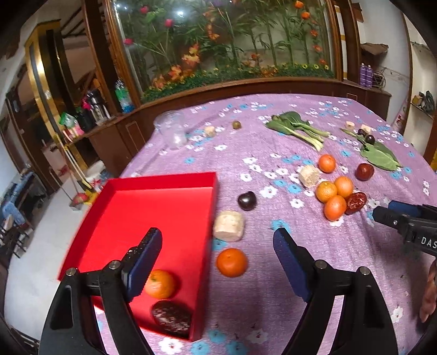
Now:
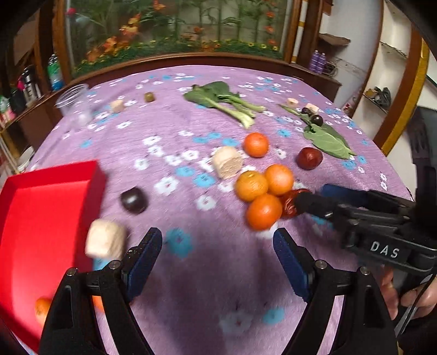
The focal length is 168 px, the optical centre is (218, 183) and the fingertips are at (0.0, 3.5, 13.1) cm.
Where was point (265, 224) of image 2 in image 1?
[335, 216]
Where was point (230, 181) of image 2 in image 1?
[312, 189]
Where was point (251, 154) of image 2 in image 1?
[324, 171]
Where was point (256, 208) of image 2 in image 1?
[329, 206]
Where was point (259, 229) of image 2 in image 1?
[332, 219]
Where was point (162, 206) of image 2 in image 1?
[267, 205]
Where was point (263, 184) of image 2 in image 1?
[334, 190]
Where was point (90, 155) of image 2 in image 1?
[197, 169]
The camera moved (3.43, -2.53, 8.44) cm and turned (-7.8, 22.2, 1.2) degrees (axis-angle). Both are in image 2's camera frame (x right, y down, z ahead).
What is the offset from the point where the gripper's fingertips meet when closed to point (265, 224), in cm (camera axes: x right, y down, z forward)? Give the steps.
Same point in image 1: (335, 216)
Lens distortion: too large to triangulate
Depth by eye ≈ 13.7 cm
Right of the camera ≈ 4.1 cm
Down from the camera ≈ 3.5 cm
Offset = (right, down, depth) - fingertips = (4.1, 3.5, 13.7) - (0.0, 3.5, 13.1) = (4.1, 0.0, 0.6) cm
Would closing now pinch that exact spot? maybe
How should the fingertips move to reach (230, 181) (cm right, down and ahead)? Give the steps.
Same point in image 1: (312, 189)
Lens distortion: too large to triangulate
Depth by eye ≈ 19.0 cm
Right of the camera = (x - centre x) × depth / focal length = (230 - 218) × 19.0 / 168 = 1.4 cm
Down from the camera = (y - centre y) × depth / focal length = (181 - 183) × 19.0 / 168 = -0.2 cm
Offset = (right, down, depth) - fingertips = (1.4, -0.2, 19.0) - (0.0, 3.5, 13.1) = (1.4, -3.7, 5.9) cm
Would closing now pinch that exact spot? no
